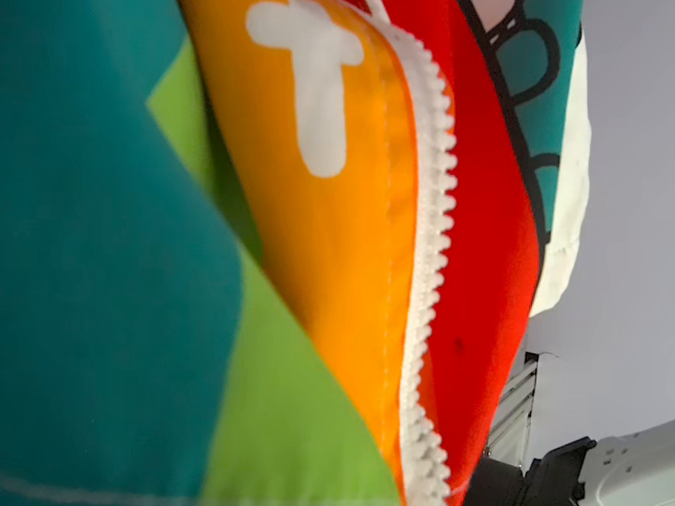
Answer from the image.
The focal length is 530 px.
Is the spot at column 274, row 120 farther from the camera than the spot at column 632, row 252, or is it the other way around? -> spot at column 632, row 252
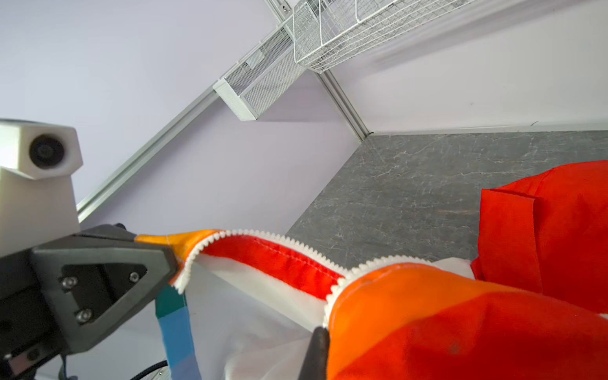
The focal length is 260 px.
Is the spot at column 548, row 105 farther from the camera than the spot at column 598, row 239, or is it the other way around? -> spot at column 548, row 105
